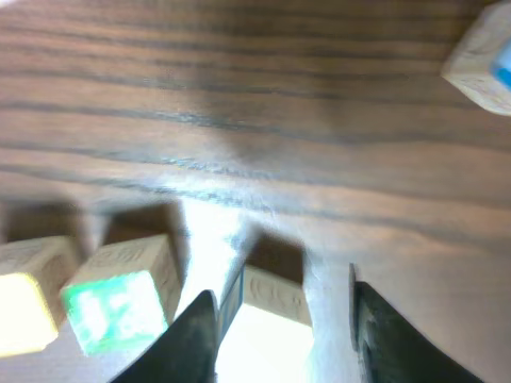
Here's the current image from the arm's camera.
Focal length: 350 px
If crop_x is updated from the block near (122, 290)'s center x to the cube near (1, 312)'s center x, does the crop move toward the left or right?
Left.
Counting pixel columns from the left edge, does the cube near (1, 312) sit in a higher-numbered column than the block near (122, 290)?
No.
